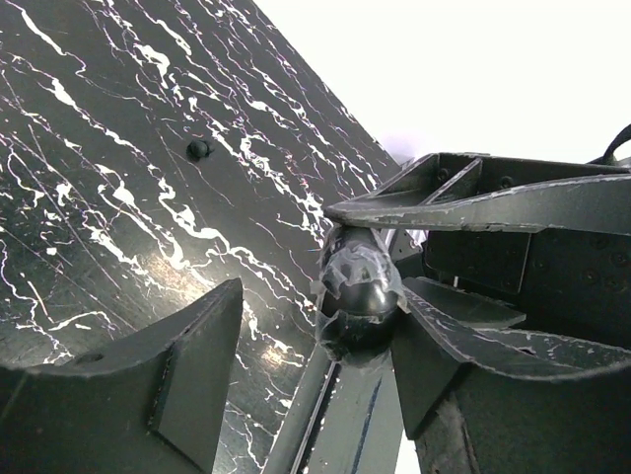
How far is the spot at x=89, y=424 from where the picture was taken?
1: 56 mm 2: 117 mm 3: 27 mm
1
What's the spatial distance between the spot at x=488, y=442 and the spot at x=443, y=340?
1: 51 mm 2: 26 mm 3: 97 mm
2
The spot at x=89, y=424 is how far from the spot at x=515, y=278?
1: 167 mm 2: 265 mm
1
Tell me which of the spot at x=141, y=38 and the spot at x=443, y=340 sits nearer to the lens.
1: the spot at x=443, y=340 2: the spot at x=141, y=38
1
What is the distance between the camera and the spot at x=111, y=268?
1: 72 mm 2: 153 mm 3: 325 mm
3
